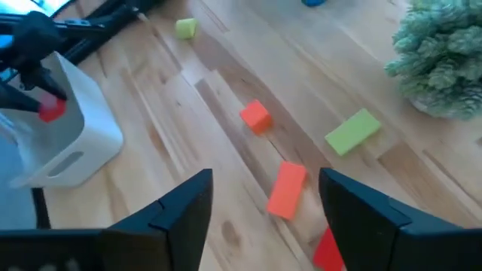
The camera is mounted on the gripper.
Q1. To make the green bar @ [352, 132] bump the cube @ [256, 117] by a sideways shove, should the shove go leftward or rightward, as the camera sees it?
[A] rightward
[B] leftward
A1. B

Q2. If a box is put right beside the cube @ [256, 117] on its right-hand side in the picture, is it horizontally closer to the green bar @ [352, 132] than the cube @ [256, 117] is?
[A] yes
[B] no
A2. A

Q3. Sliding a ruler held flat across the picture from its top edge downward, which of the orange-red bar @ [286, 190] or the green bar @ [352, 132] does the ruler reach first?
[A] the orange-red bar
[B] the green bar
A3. B

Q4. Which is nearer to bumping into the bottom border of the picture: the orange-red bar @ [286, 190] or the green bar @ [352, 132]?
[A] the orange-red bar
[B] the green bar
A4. A

